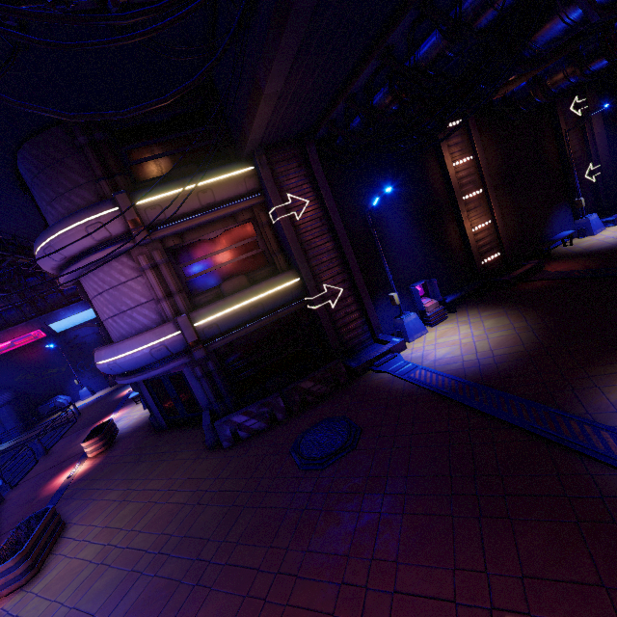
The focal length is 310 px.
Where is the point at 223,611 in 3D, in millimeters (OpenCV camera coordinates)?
(-1503, 5340, 5434)

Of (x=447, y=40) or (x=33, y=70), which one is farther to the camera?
(x=33, y=70)

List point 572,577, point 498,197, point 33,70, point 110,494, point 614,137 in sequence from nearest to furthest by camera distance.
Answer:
point 572,577 → point 33,70 → point 110,494 → point 498,197 → point 614,137

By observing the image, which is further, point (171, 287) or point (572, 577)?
point (171, 287)

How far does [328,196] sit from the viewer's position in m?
12.7

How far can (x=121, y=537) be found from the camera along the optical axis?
840 cm

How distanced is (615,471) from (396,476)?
3.67 meters

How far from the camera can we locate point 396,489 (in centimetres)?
642

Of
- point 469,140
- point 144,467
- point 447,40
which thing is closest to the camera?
point 447,40

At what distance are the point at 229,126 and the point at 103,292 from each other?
26.5ft

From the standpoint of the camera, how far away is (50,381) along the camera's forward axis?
1178 inches

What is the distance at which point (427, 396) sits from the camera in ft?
29.5

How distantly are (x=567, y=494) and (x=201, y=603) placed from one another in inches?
265

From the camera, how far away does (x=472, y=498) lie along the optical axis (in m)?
5.59

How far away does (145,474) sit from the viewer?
11.2m

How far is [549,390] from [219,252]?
1173cm

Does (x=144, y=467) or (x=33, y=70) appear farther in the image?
(x=144, y=467)

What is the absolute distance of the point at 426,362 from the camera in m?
10.9

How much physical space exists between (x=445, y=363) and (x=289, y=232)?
7445 mm

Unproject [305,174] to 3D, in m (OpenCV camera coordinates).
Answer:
(-0.14, -5.47, 12.54)

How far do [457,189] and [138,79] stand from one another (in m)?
13.9

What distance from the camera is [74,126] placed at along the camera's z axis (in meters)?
10.5

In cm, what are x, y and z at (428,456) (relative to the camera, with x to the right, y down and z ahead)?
(269, 331, 691)
